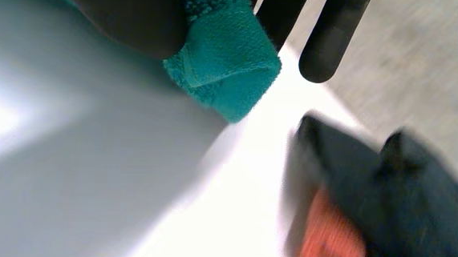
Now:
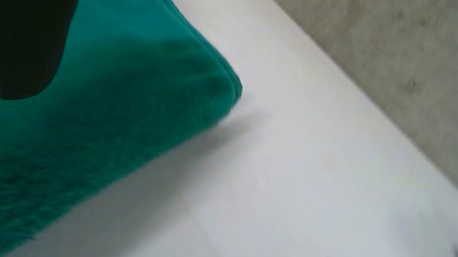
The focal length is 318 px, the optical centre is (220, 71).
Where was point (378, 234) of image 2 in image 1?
[177, 101]
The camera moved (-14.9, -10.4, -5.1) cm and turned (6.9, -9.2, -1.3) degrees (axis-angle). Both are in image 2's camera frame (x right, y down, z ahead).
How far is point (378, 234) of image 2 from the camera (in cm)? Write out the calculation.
Same point in image 1: (177, 101)
Lens distortion: small
With the camera's turn undone = (177, 101) rotated by (-6.9, 9.2, 1.3) degrees = (227, 139)
Shift in x = 227 − 378 = -151 px
Pixels from centre = 227 − 220 = 7 px
Depth = (focal length × move right − pixels from centre × move ahead) ÷ shift = (318 × (-14.9) − 7 × (-5.1)) ÷ (-151) = (-4738.2 − (-35.7)) ÷ (-151) = -4702.5 ÷ (-151) = 31.1 cm
